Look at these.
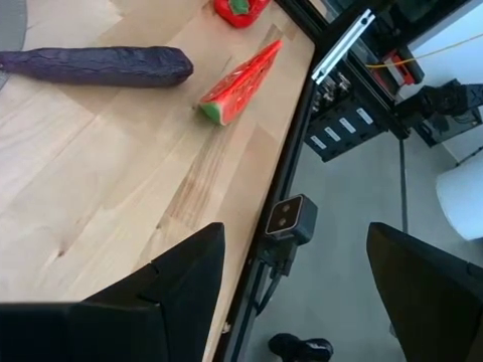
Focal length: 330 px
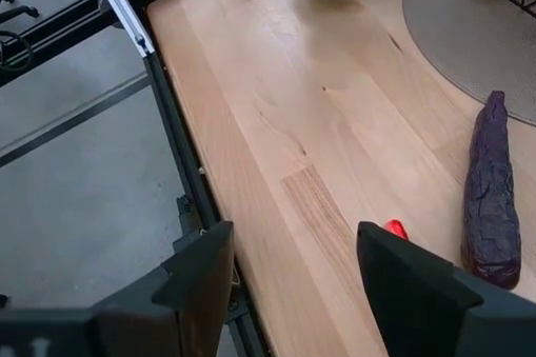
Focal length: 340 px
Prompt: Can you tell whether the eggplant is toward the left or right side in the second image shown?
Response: right

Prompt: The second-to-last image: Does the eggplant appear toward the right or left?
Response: left

